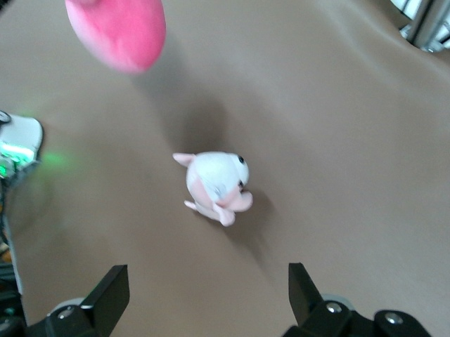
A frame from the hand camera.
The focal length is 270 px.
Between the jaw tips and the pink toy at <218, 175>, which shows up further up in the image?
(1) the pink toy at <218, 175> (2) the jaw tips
1

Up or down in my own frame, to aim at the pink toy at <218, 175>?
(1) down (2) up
2

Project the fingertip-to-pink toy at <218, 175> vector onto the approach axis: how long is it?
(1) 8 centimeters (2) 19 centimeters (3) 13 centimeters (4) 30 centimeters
4

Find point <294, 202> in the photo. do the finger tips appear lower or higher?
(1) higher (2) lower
2

